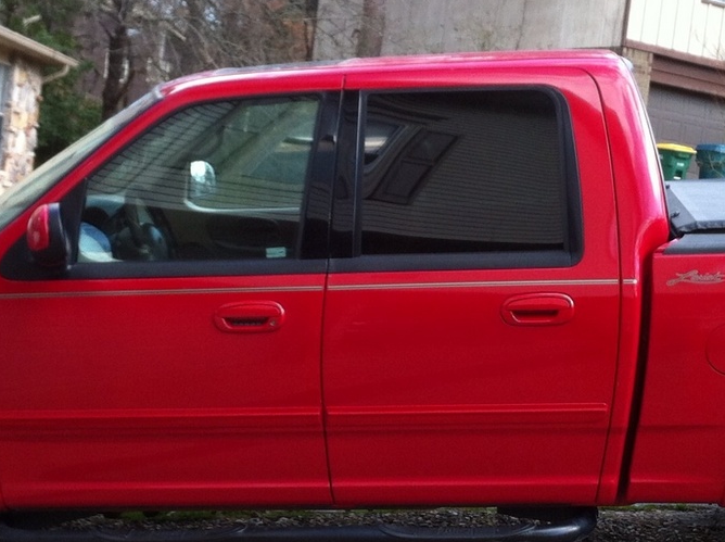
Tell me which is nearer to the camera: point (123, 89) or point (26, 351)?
point (26, 351)

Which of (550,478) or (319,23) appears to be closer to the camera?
(550,478)

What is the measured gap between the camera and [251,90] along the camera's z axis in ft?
16.7

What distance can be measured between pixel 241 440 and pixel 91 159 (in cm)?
105

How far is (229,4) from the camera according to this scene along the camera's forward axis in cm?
2612

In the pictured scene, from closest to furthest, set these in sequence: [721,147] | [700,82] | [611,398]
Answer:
[611,398] < [721,147] < [700,82]

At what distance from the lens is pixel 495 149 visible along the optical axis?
4.99m

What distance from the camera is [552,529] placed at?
4959 mm

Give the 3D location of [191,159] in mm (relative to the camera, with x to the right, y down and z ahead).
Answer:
(-564, -368, 5042)

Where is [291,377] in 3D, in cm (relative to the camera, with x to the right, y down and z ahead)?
(-23, 34, 489)

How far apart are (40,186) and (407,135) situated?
1.25 m

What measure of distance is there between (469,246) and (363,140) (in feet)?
1.64

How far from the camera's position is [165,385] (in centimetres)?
492

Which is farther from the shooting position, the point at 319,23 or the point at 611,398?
the point at 319,23

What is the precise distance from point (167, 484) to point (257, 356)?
0.55 metres

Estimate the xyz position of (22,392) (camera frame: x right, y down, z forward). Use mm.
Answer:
(-1107, 397, 4959)

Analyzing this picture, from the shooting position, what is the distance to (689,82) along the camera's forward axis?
24.5 meters

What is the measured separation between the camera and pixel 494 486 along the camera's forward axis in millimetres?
4963

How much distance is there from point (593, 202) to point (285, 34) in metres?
22.6

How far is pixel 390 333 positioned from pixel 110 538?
1.13 m

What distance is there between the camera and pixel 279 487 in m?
5.00

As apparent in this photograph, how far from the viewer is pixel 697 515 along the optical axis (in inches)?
276

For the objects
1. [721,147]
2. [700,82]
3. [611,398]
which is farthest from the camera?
[700,82]
